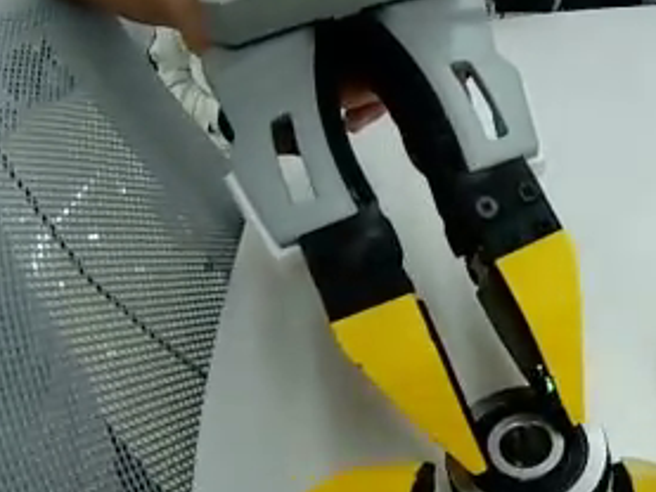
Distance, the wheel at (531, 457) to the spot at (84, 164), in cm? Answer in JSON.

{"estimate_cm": 23.4}

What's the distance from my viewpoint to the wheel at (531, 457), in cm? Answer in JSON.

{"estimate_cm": 10.8}

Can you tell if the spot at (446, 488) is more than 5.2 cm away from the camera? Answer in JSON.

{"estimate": true}

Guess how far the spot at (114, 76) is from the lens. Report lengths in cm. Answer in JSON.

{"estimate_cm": 25.3}

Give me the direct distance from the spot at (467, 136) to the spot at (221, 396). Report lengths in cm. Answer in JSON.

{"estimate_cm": 13.1}

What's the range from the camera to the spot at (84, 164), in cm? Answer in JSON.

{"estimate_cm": 23.3}

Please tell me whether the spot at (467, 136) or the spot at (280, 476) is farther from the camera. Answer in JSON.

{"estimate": "spot at (280, 476)"}

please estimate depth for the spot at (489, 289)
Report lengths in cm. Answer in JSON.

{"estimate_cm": 12.4}

